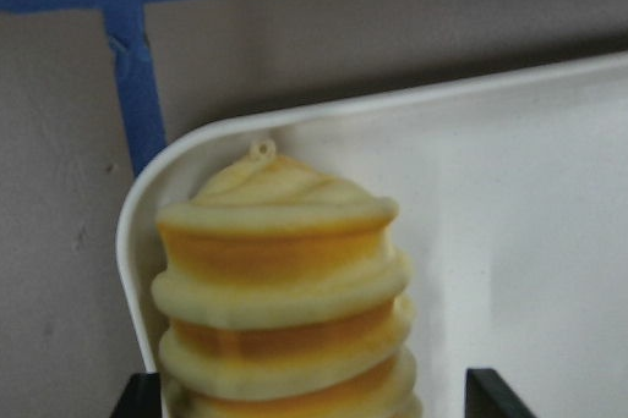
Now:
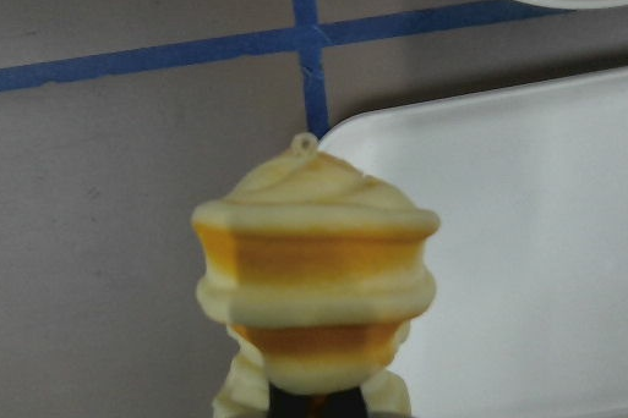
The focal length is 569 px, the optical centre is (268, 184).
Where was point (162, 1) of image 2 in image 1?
out of view
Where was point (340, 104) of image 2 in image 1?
[184, 108]
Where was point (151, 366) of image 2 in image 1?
out of view
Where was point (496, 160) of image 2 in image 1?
[450, 206]
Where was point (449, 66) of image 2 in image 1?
[369, 44]
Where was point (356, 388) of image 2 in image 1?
on the gripper
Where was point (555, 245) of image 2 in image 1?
[542, 339]
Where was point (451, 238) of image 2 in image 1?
hidden
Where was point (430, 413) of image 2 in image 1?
out of view
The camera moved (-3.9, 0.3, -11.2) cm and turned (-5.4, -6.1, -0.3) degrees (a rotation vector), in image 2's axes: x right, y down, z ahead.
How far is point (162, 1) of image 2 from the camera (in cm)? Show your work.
Same point in image 1: out of view, so can't triangulate
Depth by eye ≈ 23.9 cm
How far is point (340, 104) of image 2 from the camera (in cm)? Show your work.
Same point in image 1: (184, 108)
Lens distortion: small
Corrected for the turn = (184, 108) rotated by (5.4, 6.1, 0.3) degrees = (245, 53)
Parallax in x = 245 - 340 = -95 px
Pixels from centre = 245 - 268 = -23 px
Depth = (focal length × move right - pixels from centre × move ahead) / parallax = (569 × (-3.9) - (-23) × (-11.2)) / (-95) = (-2219.1 - 257.6) / (-95) = -2476.7 / (-95) = 26.1 cm
